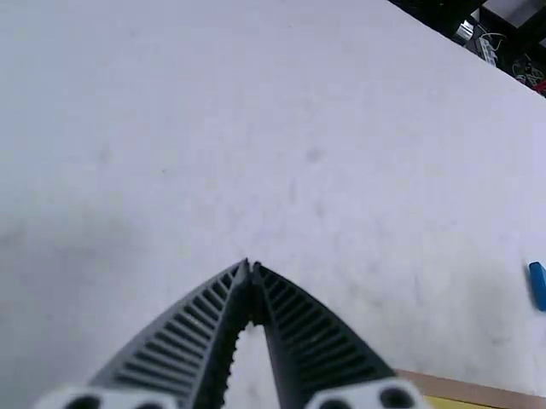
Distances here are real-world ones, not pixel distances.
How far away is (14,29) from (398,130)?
218mm

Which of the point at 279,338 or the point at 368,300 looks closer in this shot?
the point at 279,338

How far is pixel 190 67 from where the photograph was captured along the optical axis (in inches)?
8.06

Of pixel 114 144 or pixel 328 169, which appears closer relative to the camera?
pixel 114 144

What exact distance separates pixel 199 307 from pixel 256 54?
0.166 m

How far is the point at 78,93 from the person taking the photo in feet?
0.577

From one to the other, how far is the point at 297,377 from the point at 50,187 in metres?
0.126

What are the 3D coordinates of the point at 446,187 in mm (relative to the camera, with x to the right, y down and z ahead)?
(119, -8, 254)

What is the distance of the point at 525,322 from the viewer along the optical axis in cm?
24.1

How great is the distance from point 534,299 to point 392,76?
6.88 inches

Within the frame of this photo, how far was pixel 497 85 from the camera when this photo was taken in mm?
325

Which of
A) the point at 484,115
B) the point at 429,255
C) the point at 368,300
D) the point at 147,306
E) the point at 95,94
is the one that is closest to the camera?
the point at 147,306

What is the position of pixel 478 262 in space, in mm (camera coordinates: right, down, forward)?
(133, 39, 242)

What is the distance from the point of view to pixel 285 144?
213 millimetres

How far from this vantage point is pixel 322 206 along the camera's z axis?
20.8 centimetres

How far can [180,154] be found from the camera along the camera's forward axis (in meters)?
0.185

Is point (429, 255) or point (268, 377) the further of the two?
point (429, 255)

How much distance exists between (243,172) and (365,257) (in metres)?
0.080

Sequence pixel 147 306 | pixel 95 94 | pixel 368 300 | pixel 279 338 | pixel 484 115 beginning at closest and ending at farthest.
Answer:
1. pixel 279 338
2. pixel 147 306
3. pixel 95 94
4. pixel 368 300
5. pixel 484 115

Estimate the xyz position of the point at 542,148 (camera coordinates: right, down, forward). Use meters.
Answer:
(0.227, -0.042, 0.317)

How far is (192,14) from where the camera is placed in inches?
8.56

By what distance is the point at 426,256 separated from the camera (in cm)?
22.7

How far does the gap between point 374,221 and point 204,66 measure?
0.416ft
